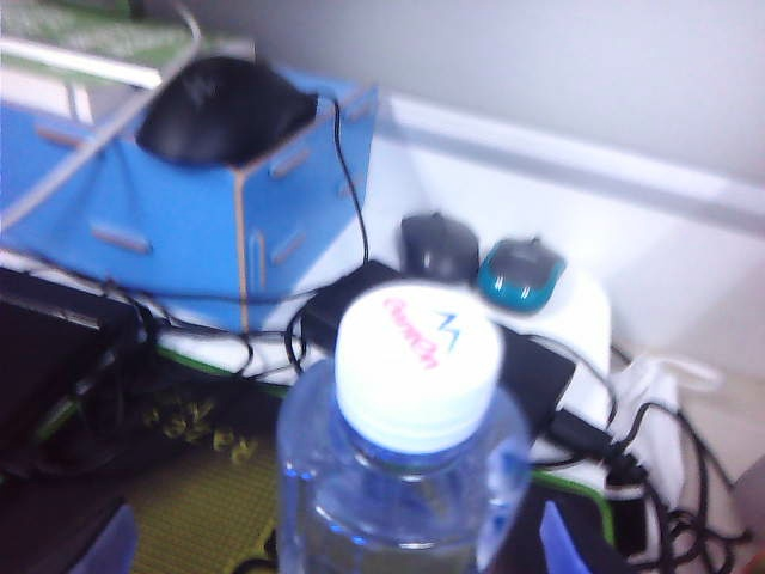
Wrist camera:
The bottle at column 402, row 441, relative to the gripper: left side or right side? Right
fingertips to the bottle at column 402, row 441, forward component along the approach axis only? Approx. 10 millimetres
